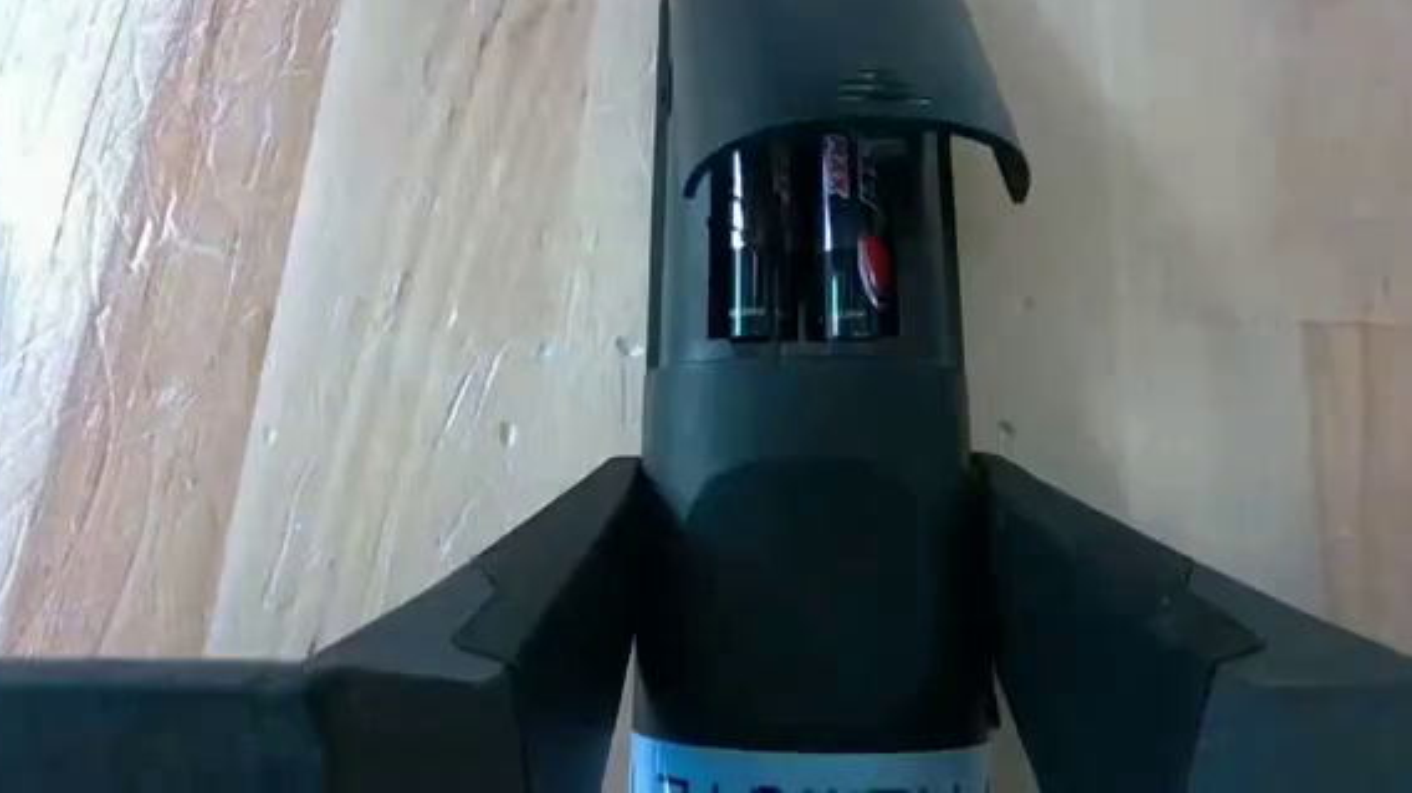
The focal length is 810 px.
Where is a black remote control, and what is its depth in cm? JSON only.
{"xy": [816, 396], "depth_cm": 9.1}
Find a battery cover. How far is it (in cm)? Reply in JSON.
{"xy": [831, 36], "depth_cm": 9.8}
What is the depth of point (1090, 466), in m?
0.114
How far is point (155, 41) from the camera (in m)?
0.138
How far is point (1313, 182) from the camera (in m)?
0.125
